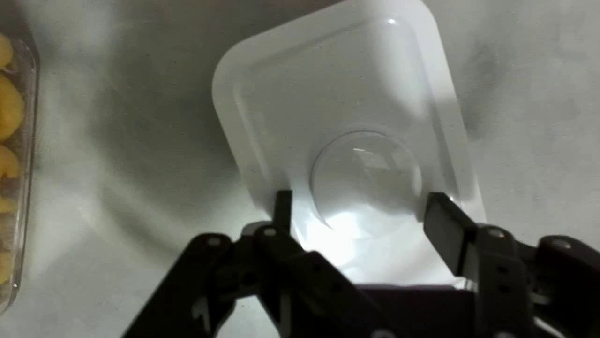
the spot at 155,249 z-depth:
0.194 metres
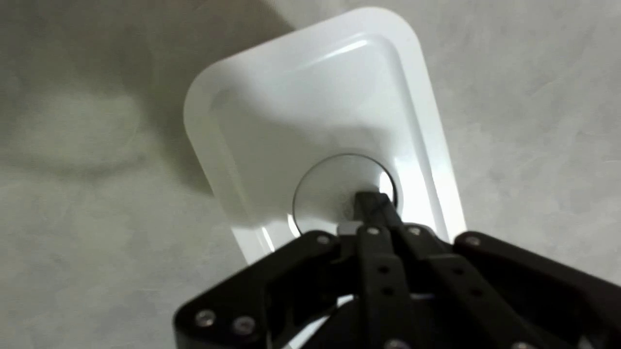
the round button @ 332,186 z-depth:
0.191 metres
